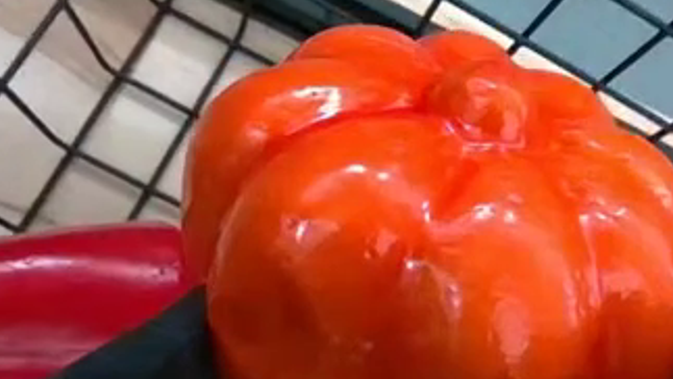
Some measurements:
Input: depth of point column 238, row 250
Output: Around 0.084m
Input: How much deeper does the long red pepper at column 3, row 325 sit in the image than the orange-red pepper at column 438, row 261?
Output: Around 0.062m
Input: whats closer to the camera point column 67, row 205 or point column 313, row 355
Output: Point column 313, row 355
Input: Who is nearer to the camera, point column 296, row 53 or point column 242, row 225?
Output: Point column 242, row 225
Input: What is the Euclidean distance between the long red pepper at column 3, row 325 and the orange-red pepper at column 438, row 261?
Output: Around 0.101m
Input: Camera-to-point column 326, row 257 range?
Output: Around 0.079m
